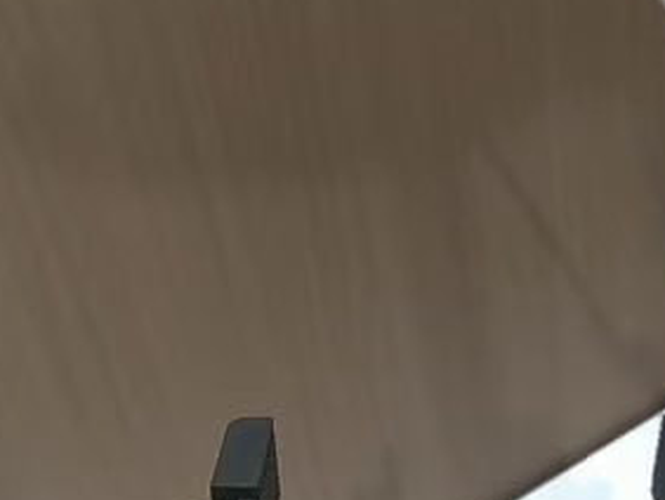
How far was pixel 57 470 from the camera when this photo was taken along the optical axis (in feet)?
1.162

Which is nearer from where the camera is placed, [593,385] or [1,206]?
[1,206]

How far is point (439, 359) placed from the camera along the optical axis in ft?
1.381

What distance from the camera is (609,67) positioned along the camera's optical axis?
0.416 metres

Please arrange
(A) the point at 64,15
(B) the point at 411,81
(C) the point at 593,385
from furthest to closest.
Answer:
(C) the point at 593,385 → (B) the point at 411,81 → (A) the point at 64,15

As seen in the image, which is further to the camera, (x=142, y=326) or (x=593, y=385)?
(x=593, y=385)

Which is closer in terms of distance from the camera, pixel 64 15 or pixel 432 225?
pixel 64 15

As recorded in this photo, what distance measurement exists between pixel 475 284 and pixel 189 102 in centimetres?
15.5

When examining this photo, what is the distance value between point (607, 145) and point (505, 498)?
0.615ft

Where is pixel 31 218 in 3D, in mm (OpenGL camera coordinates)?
(-100, 11, -324)

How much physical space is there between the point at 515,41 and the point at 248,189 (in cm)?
13.2

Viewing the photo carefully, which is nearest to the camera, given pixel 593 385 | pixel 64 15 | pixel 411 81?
pixel 64 15

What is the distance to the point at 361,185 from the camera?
1.234 feet

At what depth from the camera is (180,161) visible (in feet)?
1.118

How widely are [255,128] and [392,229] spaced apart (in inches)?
2.96

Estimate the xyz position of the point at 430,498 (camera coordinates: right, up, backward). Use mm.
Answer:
(48, -120, -447)

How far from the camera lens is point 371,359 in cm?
40.3

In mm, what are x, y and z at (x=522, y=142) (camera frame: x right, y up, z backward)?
(84, 48, -406)

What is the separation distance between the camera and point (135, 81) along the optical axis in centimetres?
32.7

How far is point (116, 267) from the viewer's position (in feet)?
1.119

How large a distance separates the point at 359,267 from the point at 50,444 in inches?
5.28

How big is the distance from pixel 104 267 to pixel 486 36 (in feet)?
0.586

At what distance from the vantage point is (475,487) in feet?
1.504
